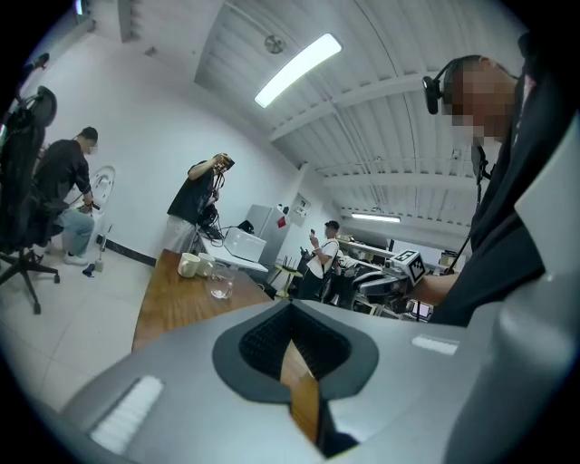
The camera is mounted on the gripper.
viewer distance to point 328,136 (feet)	6.2
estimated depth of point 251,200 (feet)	7.3
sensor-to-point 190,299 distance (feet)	1.3
